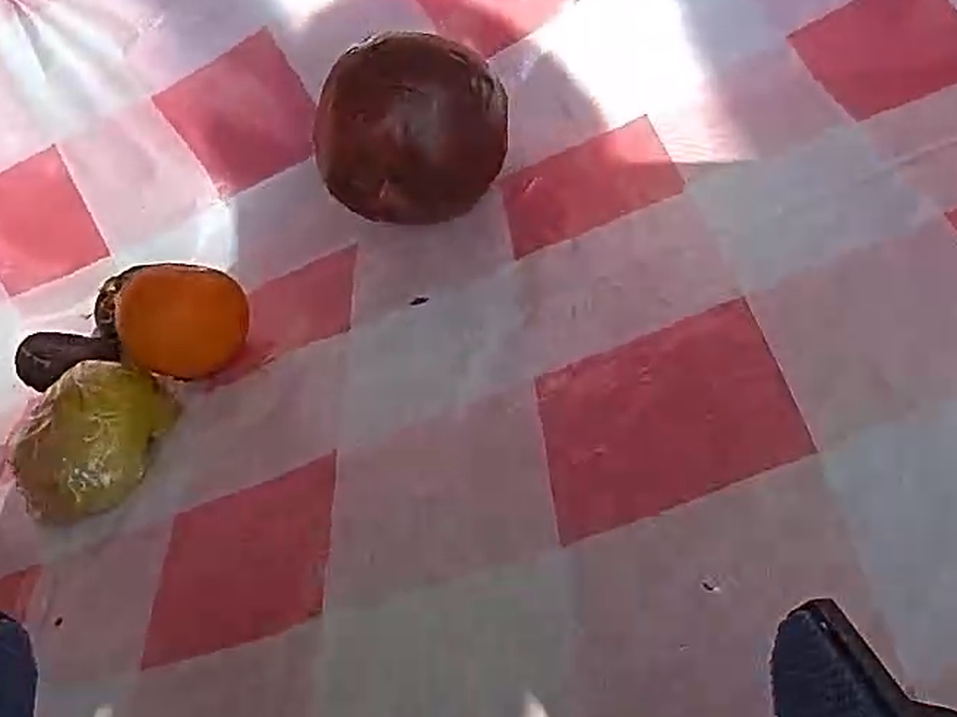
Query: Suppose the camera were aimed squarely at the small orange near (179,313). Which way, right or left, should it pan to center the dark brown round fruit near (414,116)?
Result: right
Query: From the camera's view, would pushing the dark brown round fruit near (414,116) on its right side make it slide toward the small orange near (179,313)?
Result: yes
